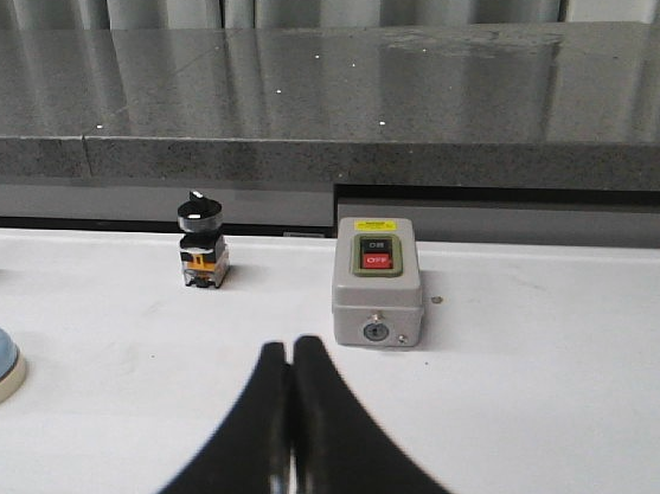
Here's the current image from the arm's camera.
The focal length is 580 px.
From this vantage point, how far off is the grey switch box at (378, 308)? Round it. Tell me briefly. Approximately 38 centimeters.
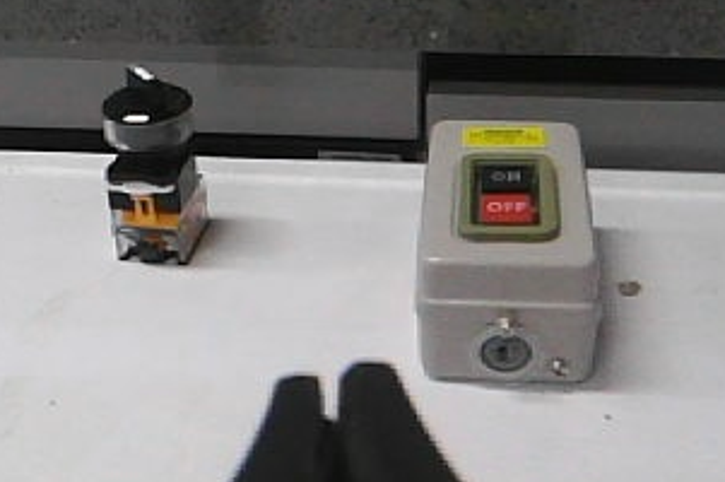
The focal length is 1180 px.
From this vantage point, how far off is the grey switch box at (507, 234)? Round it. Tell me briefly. Approximately 38 centimeters.
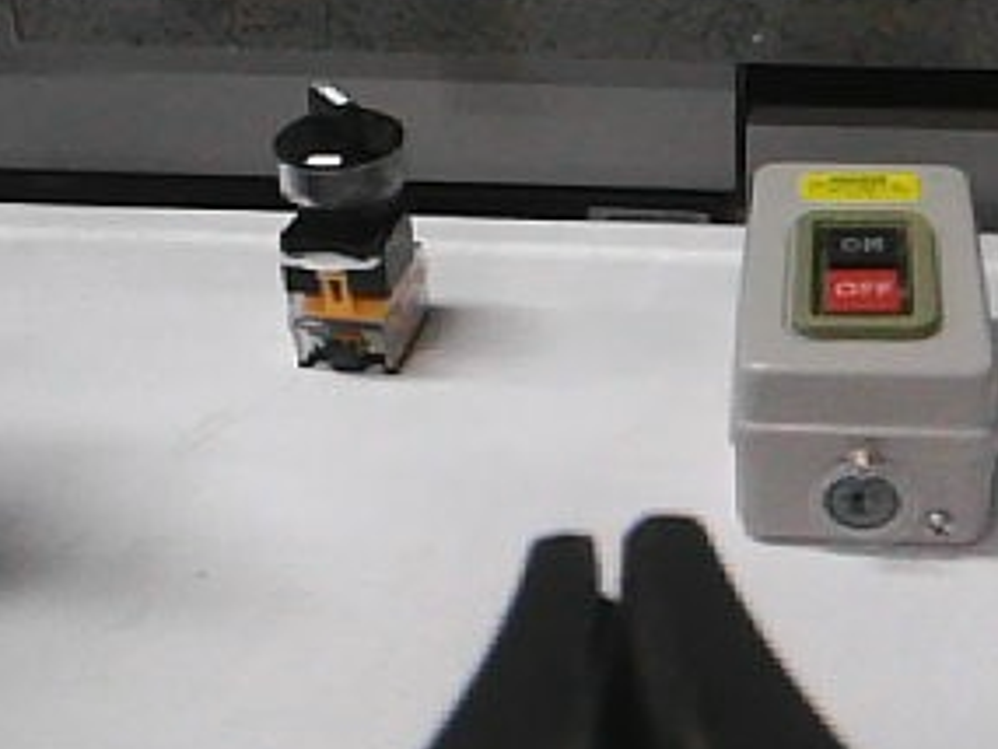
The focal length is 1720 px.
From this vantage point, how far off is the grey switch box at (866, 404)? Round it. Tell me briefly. Approximately 38 centimeters.
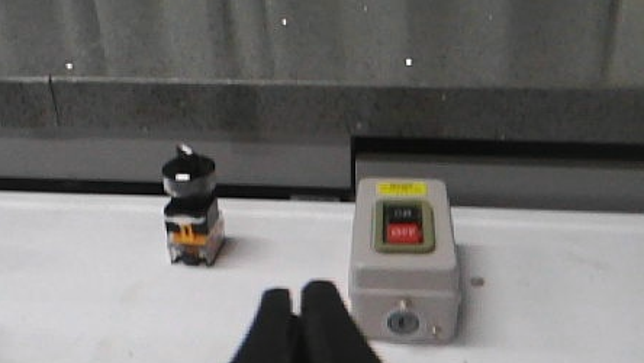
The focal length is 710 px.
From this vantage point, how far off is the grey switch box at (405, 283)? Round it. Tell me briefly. Approximately 38 centimeters.
